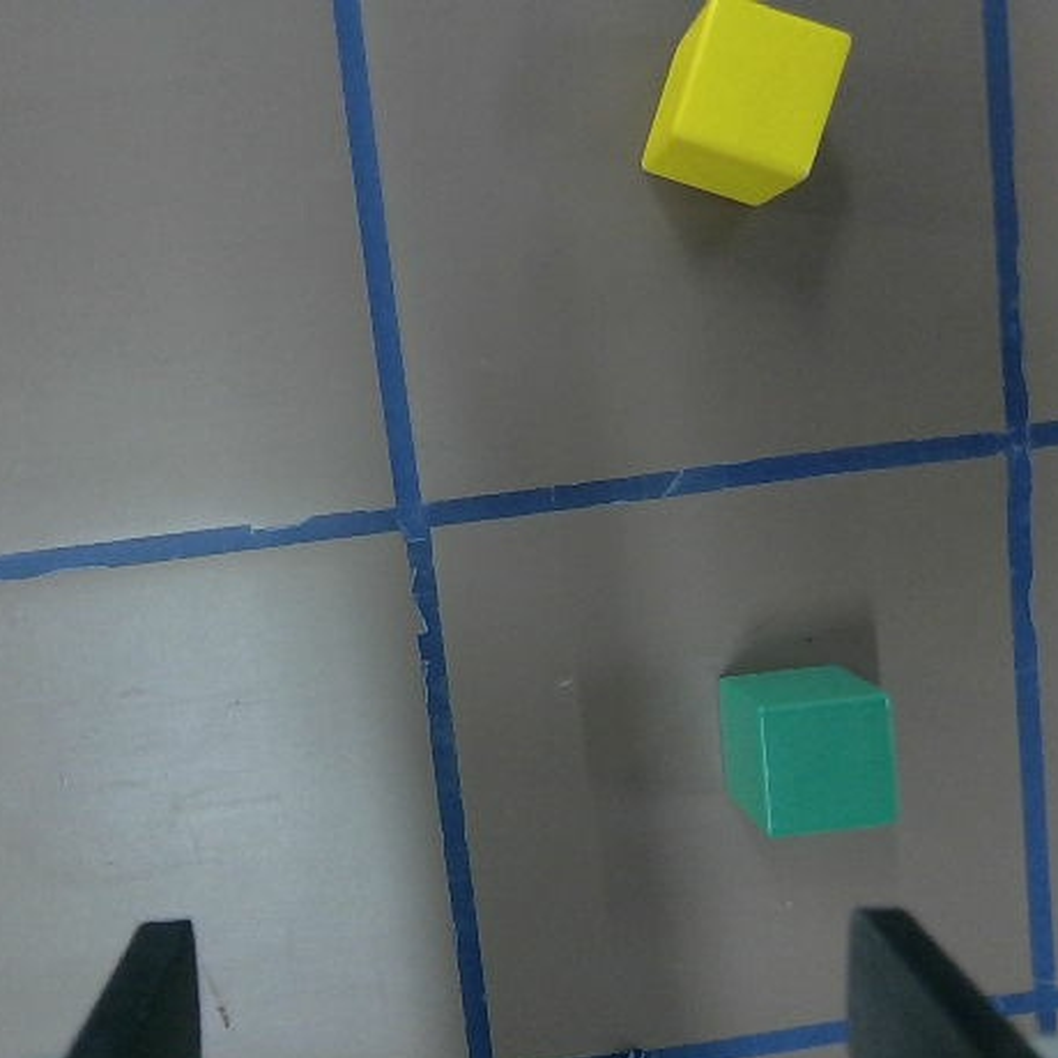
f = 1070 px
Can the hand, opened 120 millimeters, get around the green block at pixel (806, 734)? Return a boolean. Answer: true
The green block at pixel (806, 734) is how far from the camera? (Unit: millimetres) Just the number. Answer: 387
